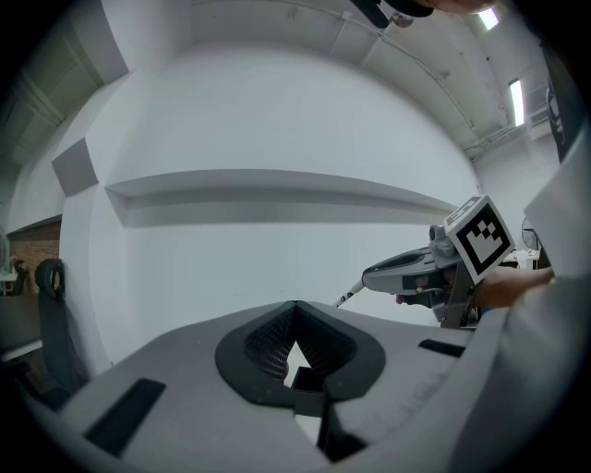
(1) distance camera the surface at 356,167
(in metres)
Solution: 0.499 m from the camera.
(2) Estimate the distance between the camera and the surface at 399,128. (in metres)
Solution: That's 0.653 m.
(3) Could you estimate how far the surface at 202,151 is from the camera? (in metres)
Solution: The surface at 202,151 sits about 0.374 m away.
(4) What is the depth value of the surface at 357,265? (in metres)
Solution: Its depth is about 0.626 m.
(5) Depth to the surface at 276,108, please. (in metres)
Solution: It's about 0.459 m away.
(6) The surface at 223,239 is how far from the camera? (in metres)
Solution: Maybe 0.509 m.
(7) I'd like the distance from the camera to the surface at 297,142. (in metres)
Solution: 0.454 m.
